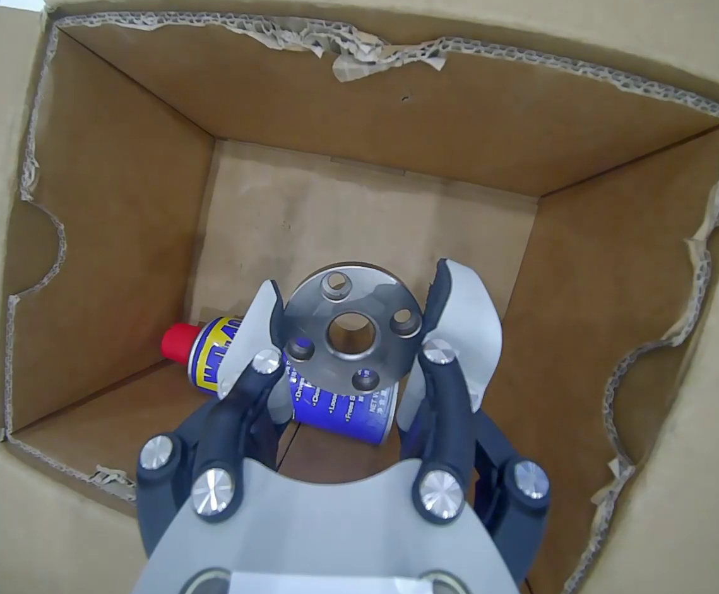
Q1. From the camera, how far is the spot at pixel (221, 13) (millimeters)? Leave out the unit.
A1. 108

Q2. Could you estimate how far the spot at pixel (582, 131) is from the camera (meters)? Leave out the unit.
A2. 0.134

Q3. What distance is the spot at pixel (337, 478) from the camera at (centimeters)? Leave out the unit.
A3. 19.1

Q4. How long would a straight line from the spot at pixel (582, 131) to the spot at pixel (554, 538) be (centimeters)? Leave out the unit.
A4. 18.7

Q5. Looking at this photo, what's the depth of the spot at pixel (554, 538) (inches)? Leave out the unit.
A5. 5.4

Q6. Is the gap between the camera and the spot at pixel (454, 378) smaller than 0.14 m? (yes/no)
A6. yes

